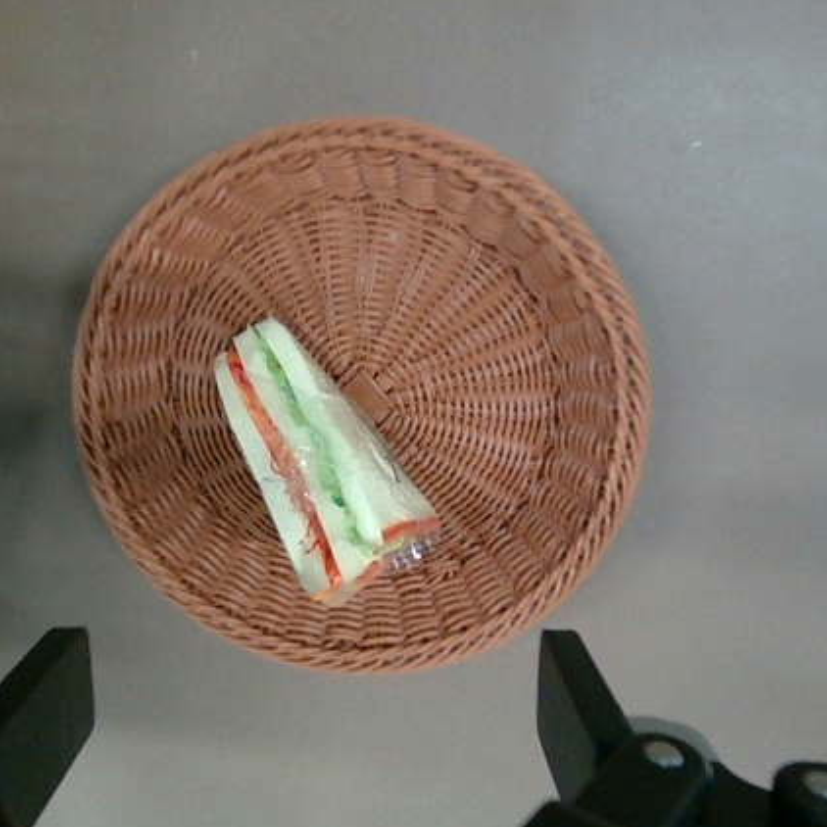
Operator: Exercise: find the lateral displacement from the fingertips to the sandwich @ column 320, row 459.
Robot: left: 1.3 centimeters
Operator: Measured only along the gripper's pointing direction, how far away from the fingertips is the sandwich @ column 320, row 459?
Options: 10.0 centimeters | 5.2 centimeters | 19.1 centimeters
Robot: 19.1 centimeters
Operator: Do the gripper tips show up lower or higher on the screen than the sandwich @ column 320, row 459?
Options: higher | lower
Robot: lower
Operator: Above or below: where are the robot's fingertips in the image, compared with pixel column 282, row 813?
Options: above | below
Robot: above
